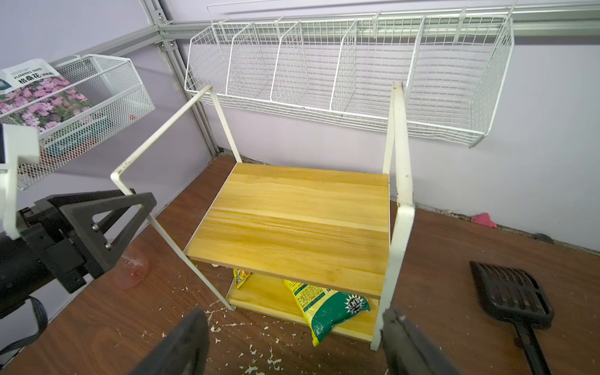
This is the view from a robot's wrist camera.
> From where the camera stands, is pixel (556, 212) or the shelf at (297, 221) closer?
Should be the shelf at (297, 221).
> Compare the depth of the crinkly yellow-green fertilizer bag at (326, 309) and pixel (256, 257). Which is farther?
The crinkly yellow-green fertilizer bag at (326, 309) lies farther out.
> Under 20cm from the camera, pixel (251, 339)? Reply YES or NO.
NO
> From this vantage point, how far off is pixel (298, 340), in cm?
The depth is 44.1cm.
